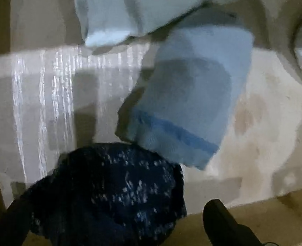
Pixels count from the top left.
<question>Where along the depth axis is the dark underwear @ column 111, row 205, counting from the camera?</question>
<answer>10.5cm.</answer>
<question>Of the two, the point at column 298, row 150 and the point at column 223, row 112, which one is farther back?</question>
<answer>The point at column 298, row 150.</answer>
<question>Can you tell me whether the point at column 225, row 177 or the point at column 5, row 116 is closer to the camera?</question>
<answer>The point at column 5, row 116.</answer>
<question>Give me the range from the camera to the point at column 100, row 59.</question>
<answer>13.9cm.</answer>
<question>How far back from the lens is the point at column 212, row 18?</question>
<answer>11.9cm.</answer>
